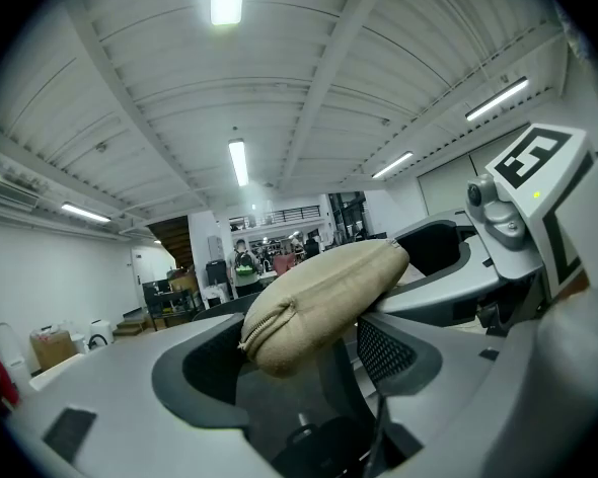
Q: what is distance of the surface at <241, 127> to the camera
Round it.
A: 168 cm
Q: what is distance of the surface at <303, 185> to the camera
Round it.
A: 404 cm
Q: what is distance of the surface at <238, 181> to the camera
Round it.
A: 246 cm
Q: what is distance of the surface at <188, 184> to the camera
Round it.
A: 232 cm
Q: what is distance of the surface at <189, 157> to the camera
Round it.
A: 190 cm
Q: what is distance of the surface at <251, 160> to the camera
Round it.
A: 249 cm
